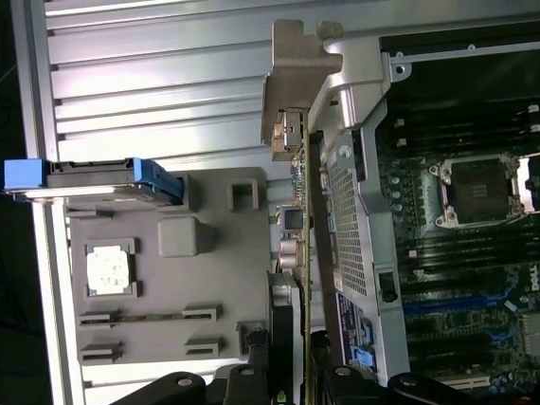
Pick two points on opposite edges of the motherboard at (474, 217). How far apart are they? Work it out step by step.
Physical span ≈ 29.7 cm
Edges: (474, 106), (474, 388)
Span in pixels = 388 - 106 = 282 px
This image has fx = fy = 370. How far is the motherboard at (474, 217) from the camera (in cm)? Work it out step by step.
Depth = focal length × physical span / span in pixels = 370 × 29.7 / 282 = 39.0 cm
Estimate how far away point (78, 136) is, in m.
0.421
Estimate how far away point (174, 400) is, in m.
0.092
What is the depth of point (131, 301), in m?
0.408
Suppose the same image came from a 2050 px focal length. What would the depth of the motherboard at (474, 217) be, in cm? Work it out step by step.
Depth = focal length × physical span / span in pixels = 2050 × 29.7 / 282 = 215.9 cm
